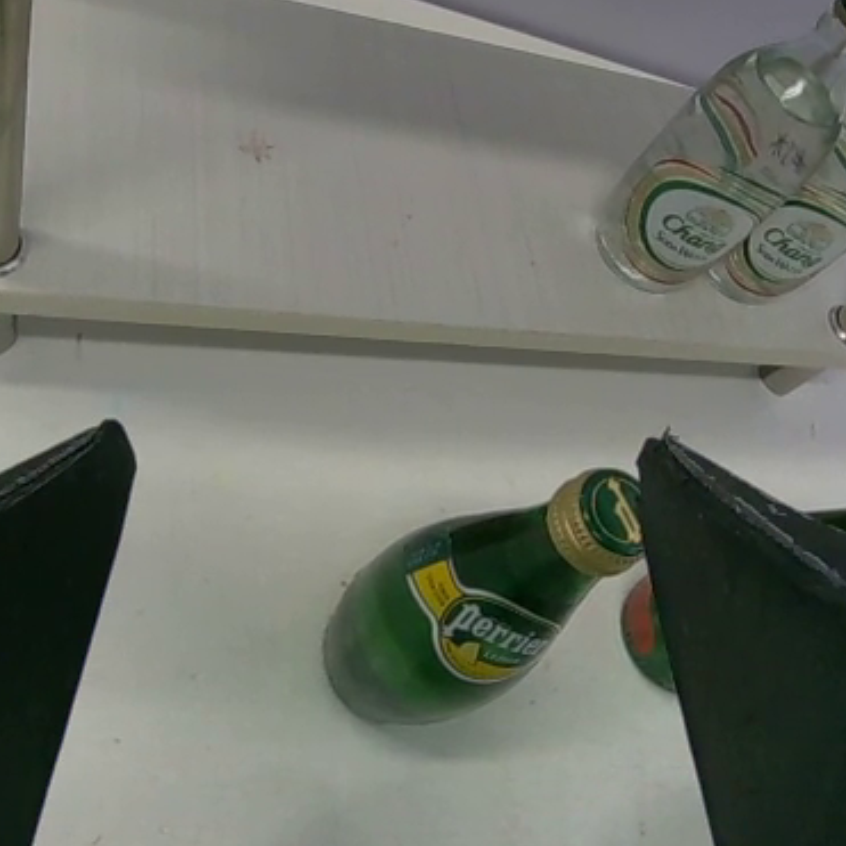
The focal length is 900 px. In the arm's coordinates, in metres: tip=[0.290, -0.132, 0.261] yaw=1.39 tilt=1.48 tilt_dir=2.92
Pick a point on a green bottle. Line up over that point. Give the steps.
Green bottle: at (457, 609)
Spot straight below the gripper: (142, 724)
Offset right in the picture ~ 0.076 m
Offset up in the picture ~ 0.021 m
Picture right, in the arm's axes = (cos(yaw), sin(yaw)) = (cos(1.39), sin(1.39)) = (0.180, 0.984)
Picture up, in the arm's axes = (-sin(yaw), cos(yaw)) = (-0.984, 0.180)
Move = offset right * picture right + offset up * picture up = 0.076 * (0.180, 0.984) + 0.021 * (-0.984, 0.180) = (-0.007, 0.079) m
Target = tip + move = (0.290, -0.132) + (-0.007, 0.079) = (0.283, -0.053) m
Distance to move = sqrt((-0.007)**2 + 0.079**2) = 0.079 m
Already lined up (within 0.02 m)? 0.079 >= 0.02, so no
